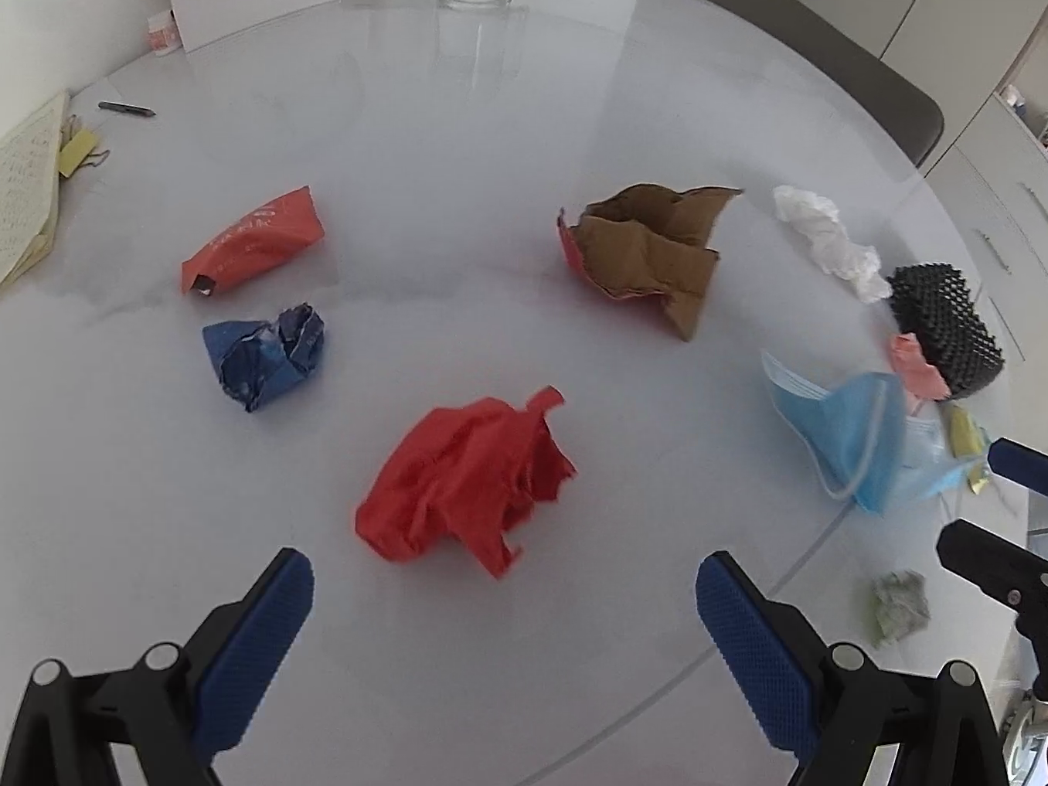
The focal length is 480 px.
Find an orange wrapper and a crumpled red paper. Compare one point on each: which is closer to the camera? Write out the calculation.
Orange wrapper: at (253, 239), depth ≈ 19.5 cm
Crumpled red paper: at (461, 478), depth ≈ 14.3 cm
Comparison: 14.3 < 19.5
Answer: crumpled red paper
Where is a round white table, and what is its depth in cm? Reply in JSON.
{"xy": [434, 119], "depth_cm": 26.8}
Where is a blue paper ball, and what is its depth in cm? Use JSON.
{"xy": [265, 352], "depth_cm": 17.4}
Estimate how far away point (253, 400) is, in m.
0.182
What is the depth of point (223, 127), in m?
0.256
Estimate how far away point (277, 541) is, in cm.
17.3
